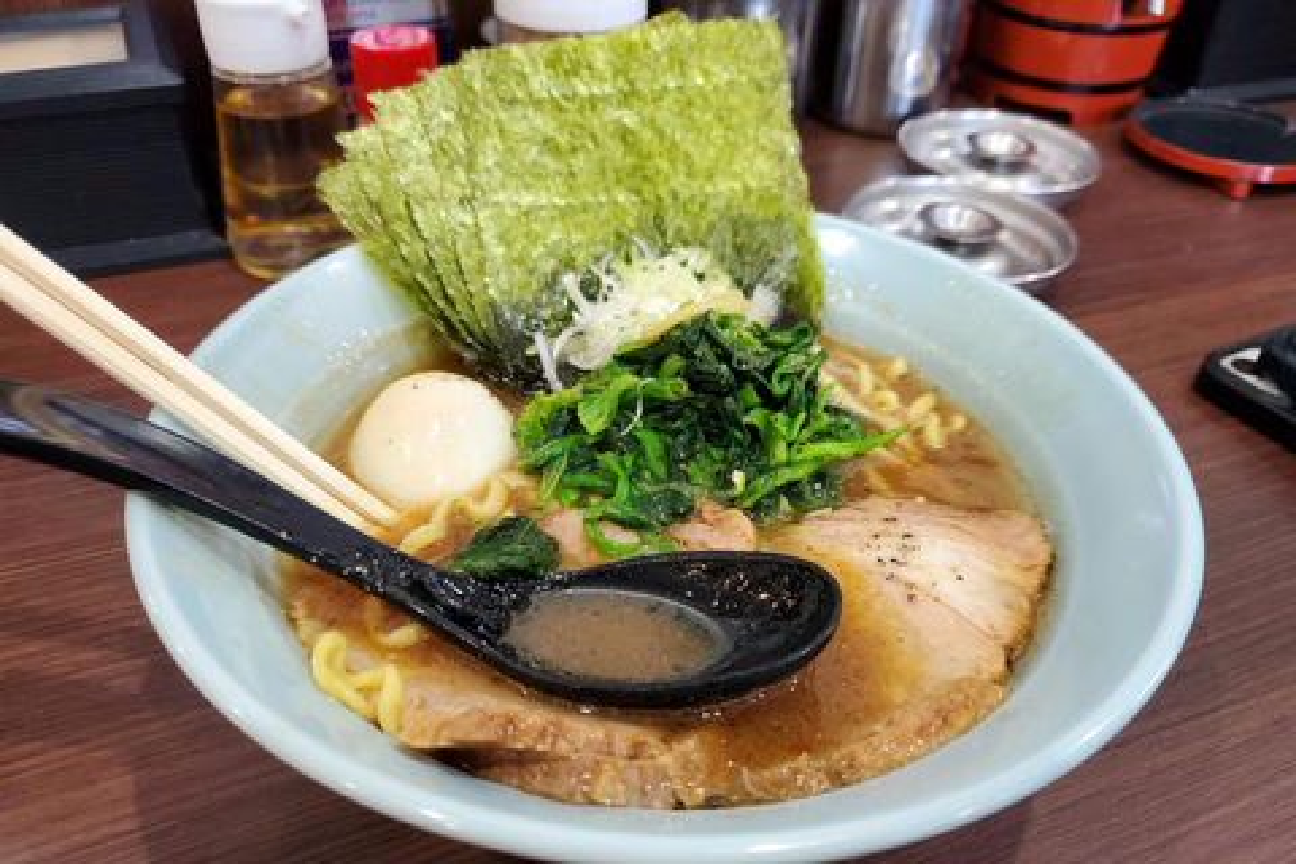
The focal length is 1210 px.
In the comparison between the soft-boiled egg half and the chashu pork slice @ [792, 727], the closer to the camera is the chashu pork slice.
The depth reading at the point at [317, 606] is 24.5cm.
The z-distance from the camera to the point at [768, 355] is 30.5cm.
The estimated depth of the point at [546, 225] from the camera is 33.0cm.
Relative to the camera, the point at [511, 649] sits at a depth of 23.3cm.
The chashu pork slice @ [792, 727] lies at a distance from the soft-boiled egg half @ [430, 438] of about 11.2cm.
